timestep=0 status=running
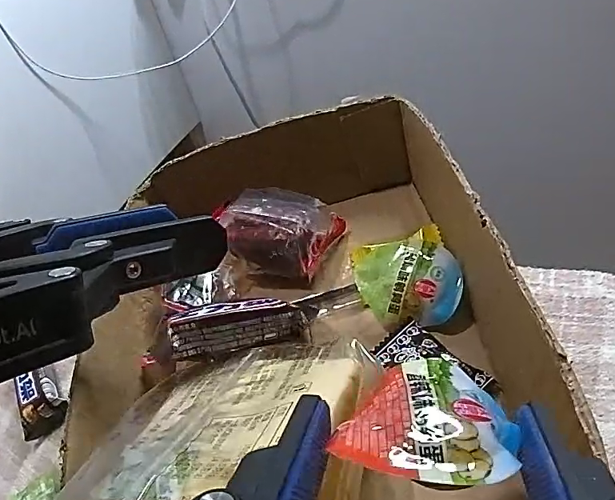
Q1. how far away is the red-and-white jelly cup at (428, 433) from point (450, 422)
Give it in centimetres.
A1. 0.6

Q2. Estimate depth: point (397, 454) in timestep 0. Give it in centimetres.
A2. 10.3

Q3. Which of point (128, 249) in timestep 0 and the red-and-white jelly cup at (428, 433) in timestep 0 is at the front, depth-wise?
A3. red-and-white jelly cup at (428, 433) in timestep 0

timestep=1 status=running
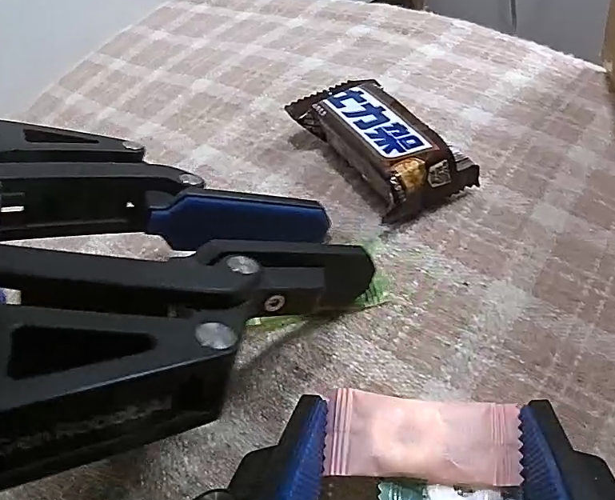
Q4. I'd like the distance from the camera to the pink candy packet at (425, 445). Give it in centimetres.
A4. 10.6

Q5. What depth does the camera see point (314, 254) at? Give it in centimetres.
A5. 12.6

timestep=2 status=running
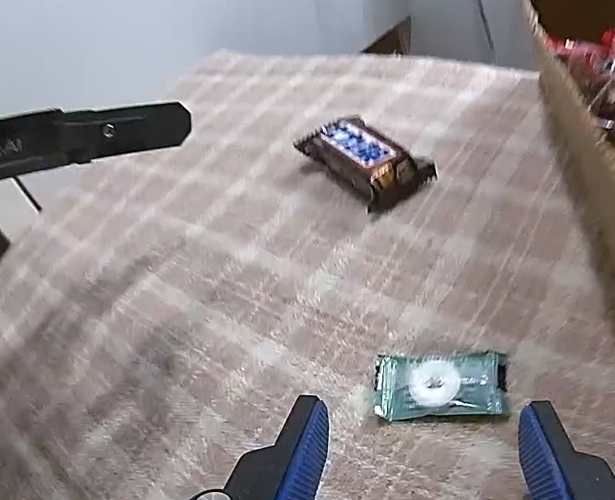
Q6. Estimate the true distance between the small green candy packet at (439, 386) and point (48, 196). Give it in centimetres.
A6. 39.4

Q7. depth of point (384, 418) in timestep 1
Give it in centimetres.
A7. 11.4

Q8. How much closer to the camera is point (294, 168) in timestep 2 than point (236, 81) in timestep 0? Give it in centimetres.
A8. 42.7

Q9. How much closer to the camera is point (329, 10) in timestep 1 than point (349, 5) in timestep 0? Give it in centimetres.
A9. 26.7

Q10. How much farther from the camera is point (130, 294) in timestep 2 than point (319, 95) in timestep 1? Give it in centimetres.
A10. 6.1

